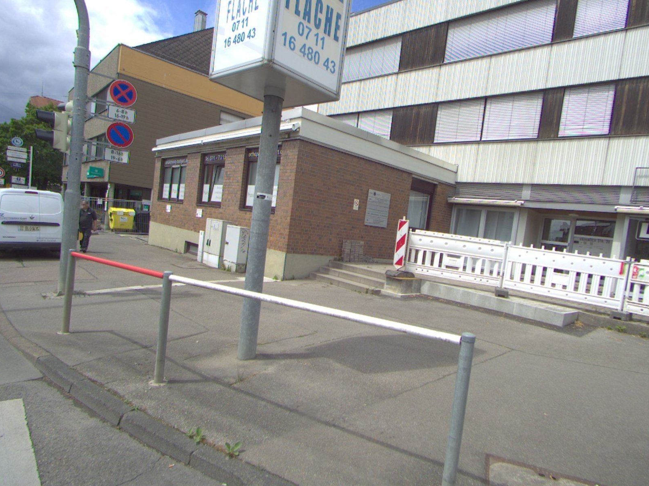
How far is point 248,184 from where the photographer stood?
12.3 metres

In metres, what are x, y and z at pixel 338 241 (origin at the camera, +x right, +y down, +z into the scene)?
(0.42, -0.04, 11.43)

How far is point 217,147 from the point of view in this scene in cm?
1380

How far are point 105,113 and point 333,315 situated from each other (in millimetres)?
4836

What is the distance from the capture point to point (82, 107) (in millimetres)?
6696

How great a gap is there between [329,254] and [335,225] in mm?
792

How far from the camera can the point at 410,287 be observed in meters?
9.00

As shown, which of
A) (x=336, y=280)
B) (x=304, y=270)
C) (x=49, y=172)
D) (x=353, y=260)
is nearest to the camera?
(x=336, y=280)

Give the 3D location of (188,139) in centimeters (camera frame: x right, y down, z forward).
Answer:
(-523, -382, 1580)

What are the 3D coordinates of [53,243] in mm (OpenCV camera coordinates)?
(-7157, 17, 10920)

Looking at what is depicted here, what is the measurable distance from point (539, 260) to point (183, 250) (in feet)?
40.5

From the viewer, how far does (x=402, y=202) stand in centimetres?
1309

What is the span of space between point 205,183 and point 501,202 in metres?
10.5

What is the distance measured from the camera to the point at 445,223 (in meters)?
14.8

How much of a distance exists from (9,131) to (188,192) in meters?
32.8

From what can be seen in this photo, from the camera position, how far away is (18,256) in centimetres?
1138

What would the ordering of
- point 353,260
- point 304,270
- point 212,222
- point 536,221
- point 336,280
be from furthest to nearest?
point 536,221 > point 212,222 > point 353,260 > point 304,270 > point 336,280

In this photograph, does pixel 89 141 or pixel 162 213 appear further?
pixel 162 213

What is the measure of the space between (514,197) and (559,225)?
4168mm

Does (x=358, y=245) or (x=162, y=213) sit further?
(x=162, y=213)

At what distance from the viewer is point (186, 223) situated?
15.5m

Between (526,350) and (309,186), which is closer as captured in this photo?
(526,350)

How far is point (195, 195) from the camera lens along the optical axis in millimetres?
14957
